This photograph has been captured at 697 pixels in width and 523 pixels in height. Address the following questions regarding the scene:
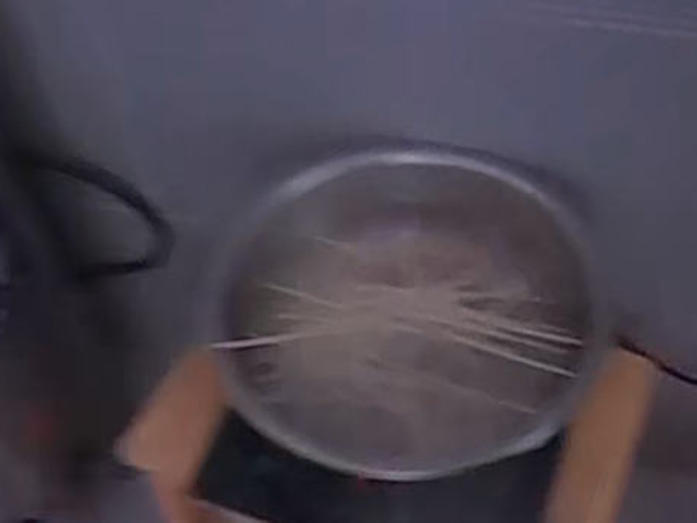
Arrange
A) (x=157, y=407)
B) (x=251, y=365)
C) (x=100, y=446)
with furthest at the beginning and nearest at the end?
(x=100, y=446) → (x=157, y=407) → (x=251, y=365)

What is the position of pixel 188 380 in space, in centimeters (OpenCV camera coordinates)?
(-18.7, 13.8, 108.4)

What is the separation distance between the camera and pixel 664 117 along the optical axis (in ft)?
3.334

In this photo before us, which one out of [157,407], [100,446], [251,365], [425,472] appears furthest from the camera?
[100,446]

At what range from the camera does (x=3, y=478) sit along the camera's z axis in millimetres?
1187

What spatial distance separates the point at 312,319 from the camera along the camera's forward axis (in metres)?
1.027

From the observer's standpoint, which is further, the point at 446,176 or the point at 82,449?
the point at 82,449

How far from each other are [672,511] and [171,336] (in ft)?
2.902

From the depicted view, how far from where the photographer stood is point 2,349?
1066 mm

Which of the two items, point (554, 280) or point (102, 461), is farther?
point (102, 461)

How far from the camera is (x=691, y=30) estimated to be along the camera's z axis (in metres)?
0.859

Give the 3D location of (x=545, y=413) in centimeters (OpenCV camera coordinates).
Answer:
(17.9, 13.9, 85.3)

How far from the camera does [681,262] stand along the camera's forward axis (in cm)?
113.6

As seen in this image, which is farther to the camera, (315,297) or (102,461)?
(102,461)

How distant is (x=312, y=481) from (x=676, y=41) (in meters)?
0.564

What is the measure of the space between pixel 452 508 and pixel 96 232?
780 millimetres

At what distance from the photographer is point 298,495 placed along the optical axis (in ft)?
3.149

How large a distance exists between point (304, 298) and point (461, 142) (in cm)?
26.7

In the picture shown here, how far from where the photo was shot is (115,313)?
1.604 metres

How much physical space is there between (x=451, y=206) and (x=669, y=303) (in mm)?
302

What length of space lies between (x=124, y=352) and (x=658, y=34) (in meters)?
1.117

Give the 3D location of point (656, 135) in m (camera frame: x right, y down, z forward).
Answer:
(0.344, -0.141, 1.045)

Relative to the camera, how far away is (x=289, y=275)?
106.9cm
